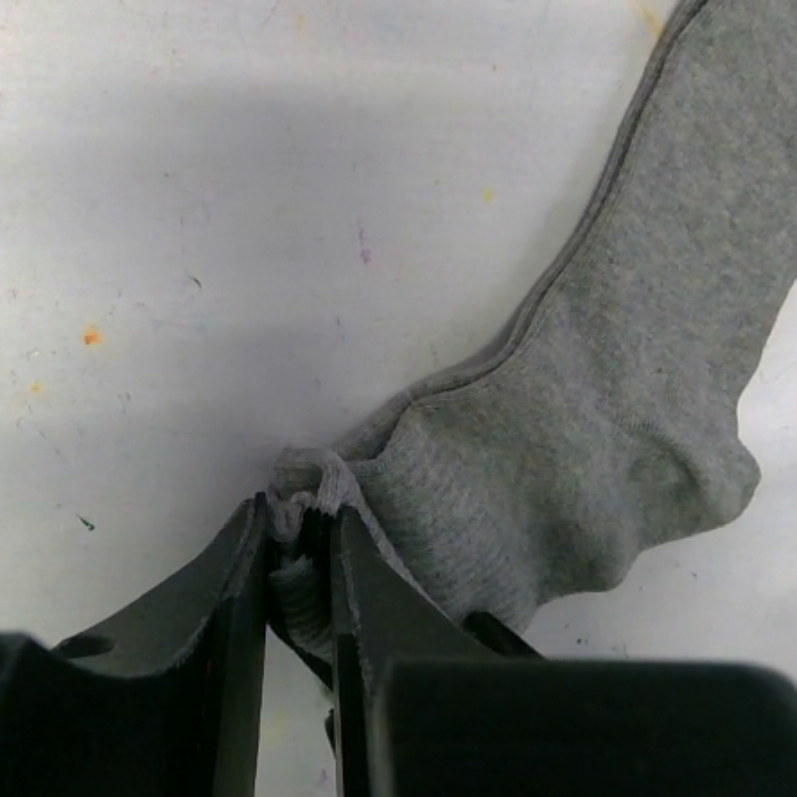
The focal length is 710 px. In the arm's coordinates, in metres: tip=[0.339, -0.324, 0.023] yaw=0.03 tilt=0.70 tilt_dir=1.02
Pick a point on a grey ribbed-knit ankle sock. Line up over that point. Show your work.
Grey ribbed-knit ankle sock: at (510, 483)
Going straight down, the gripper lands at: (303, 518)
Gap right in the picture ≈ 0.058 m
Gap up in the picture ≈ -0.003 m
Picture right, in the arm's axes = (cos(yaw), sin(yaw)) = (cos(0.03), sin(0.03)) = (1.000, 0.030)
Picture up, in the arm's axes = (-sin(yaw), cos(yaw)) = (-0.030, 1.000)
Move = gap right × picture right + gap up × picture up = 0.058 × (1.000, 0.030) + (-0.003) × (-0.030, 1.000) = (0.058, -0.001) m
Goal = tip + move = (0.339, -0.324) + (0.058, -0.001) = (0.397, -0.325) m
Length of the move = √(0.058² + (-0.001)²) = 0.058 m
Lined up already (within 0.02 m)? 0.058 ≥ 0.02, so no
